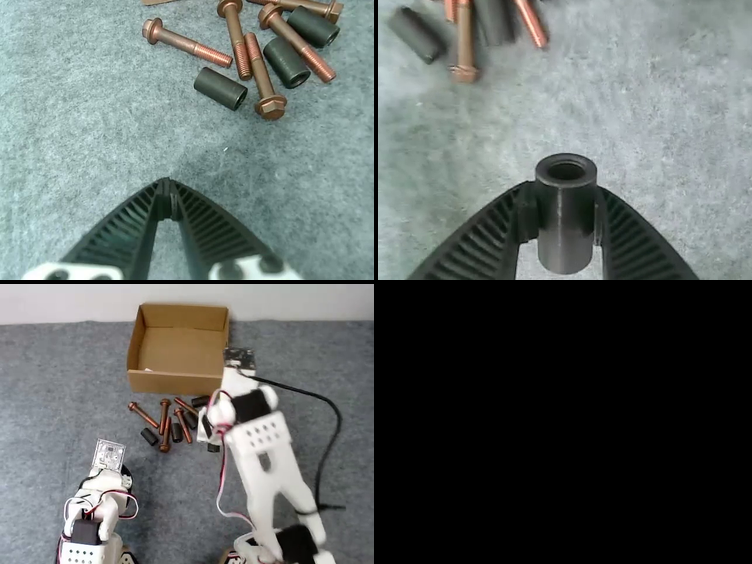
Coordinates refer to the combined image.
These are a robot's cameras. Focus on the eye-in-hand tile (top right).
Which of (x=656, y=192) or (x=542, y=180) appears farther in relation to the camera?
(x=656, y=192)

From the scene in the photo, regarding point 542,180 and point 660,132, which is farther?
point 660,132

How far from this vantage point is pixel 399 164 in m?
0.281

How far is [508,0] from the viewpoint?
0.239m

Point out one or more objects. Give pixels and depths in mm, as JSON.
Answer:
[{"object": "grey felt-like mat", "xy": [716, 99], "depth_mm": 235}]

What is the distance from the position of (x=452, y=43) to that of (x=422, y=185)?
103 millimetres

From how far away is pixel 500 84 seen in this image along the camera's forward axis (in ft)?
0.837

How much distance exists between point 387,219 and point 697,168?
0.224m

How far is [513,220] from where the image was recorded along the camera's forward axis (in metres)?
0.113

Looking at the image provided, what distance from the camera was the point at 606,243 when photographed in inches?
4.14

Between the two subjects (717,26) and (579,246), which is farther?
(717,26)

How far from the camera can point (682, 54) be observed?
0.761 ft

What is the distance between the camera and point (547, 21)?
0.786ft

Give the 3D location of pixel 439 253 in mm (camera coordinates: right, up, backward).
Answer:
(-30, -28, -96)

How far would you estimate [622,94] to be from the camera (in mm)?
244

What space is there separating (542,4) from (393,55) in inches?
4.18

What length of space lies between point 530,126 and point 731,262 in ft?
0.538

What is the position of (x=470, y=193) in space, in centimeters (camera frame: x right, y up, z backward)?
(-6.7, -3.8, -27.8)
